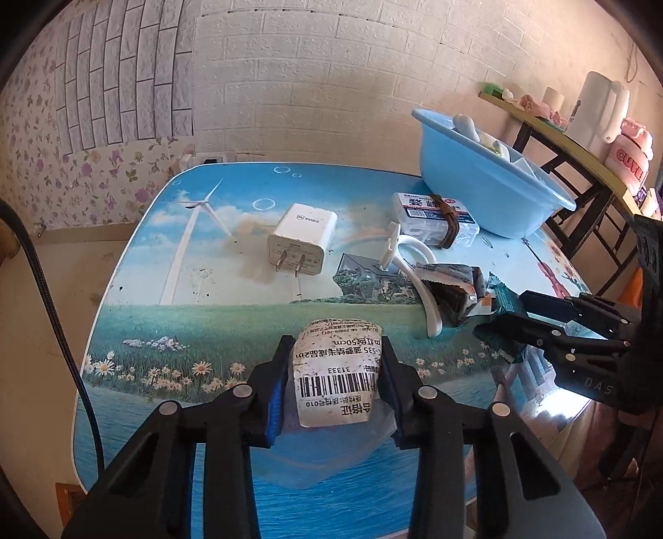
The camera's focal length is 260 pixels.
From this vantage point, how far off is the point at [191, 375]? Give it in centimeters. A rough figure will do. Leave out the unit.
11

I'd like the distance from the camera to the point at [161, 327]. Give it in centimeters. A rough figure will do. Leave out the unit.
13

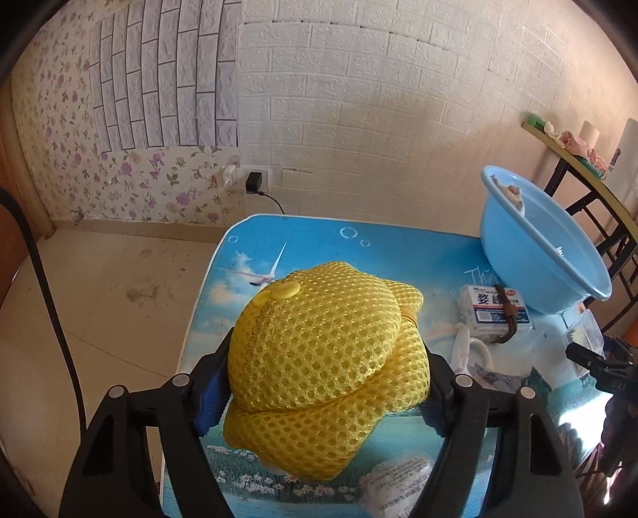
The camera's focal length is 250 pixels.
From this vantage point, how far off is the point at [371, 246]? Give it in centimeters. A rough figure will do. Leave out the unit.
26

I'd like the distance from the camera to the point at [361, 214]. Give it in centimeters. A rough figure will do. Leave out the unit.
84

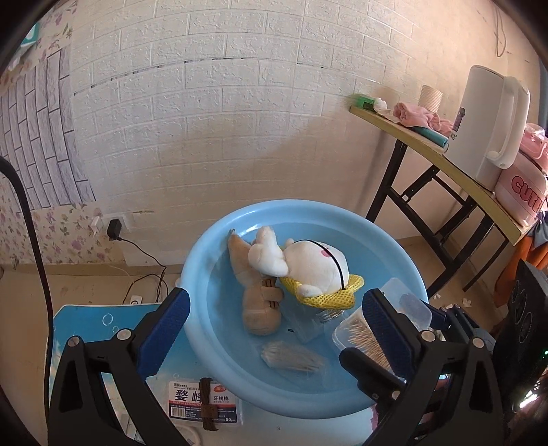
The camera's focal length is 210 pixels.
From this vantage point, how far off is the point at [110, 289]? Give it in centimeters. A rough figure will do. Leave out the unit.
75

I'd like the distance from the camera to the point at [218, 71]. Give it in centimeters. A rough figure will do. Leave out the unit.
42

